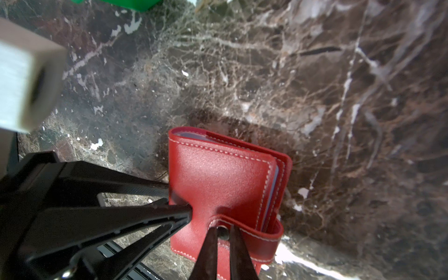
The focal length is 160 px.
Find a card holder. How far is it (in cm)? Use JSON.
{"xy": [229, 176], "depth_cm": 9.2}
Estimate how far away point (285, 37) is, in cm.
7.9
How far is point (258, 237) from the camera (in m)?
0.091
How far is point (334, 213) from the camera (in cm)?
8.8
